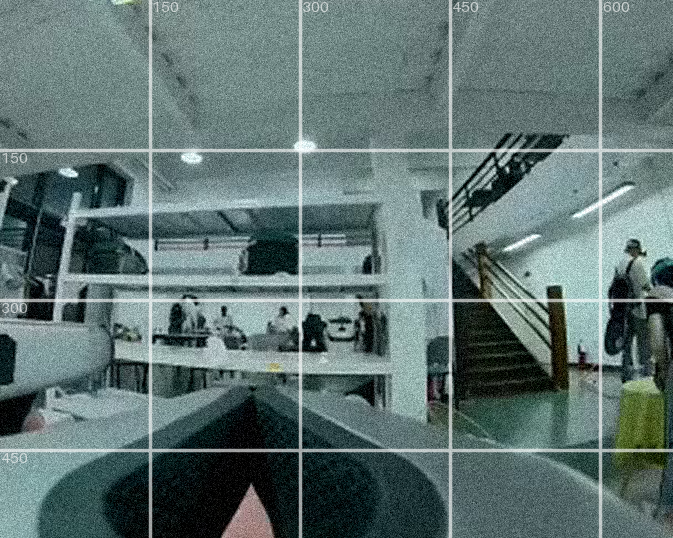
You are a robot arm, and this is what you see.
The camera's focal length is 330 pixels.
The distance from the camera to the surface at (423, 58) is 6.7 ft.
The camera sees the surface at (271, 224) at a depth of 6.8 ft.
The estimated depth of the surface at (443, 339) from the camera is 11.3 ft.
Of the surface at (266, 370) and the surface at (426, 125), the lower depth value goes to the surface at (266, 370).
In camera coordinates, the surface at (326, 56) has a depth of 6.4 ft.
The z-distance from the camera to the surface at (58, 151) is 7.8 ft.
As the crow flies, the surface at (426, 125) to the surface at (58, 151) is 10.9 ft.
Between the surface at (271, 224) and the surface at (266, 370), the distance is 3.0 ft.
